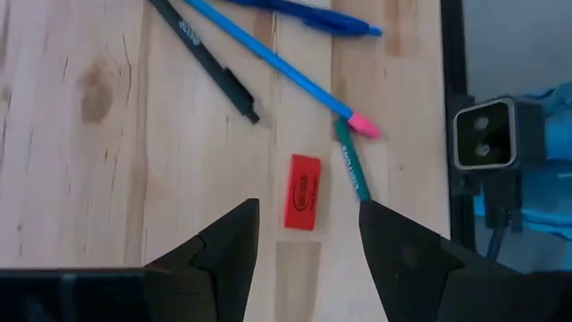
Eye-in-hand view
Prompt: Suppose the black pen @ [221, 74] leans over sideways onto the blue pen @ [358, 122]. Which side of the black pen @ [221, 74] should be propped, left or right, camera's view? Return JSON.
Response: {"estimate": "right"}

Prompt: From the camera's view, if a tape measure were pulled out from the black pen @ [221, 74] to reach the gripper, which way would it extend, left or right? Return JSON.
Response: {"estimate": "right"}

